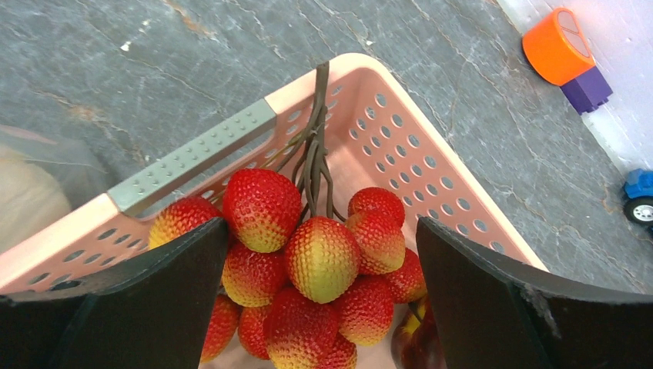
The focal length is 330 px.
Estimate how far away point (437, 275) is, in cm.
12.2
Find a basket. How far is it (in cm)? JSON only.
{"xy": [390, 153], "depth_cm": 21.0}
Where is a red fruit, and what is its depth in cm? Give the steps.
Location: (262, 200)
Opposite edges: (225, 191), (295, 226)
Apparent size = sqrt((295 - 225)**2 + (226 - 191)**2) = 78 px
Actual size ~ 3.5 cm
Depth = focal length * actual size / apparent size = 330 * 3.5 / 78 = 14.8 cm
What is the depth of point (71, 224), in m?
0.13
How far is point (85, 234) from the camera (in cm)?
13.0
